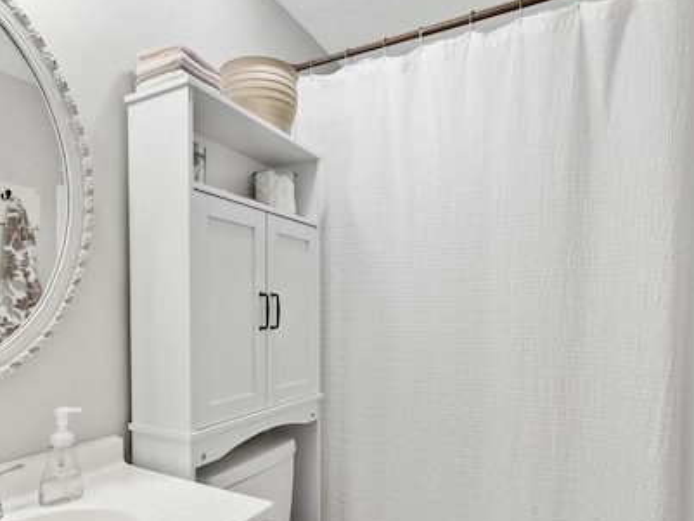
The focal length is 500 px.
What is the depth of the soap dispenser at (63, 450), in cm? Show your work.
Edge pixels: (60, 406), (60, 504)
Real size ≈ 19.8 cm
Size in pixels = 504 - 406 = 98 px
Distance = focal length × real size / size in pixels = 500 × 19.8 / 98 = 101.0 cm
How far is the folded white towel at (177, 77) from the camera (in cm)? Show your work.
Edge pixels: (135, 84), (220, 83)
Real size ≈ 20.2 cm
Size in pixels = √((220 - 135)² + (84 - 83)²) = 85 px
Distance = focal length × real size / size in pixels = 500 × 20.2 / 85 = 118.8 cm
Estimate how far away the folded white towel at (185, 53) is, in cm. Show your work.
Edge pixels: (136, 58), (218, 69)
Real size ≈ 19.8 cm
Size in pixels = √((218 - 136)² + (69 - 58)²) = 83 px
Distance = focal length × real size / size in pixels = 500 × 19.8 / 83 = 119.3 cm
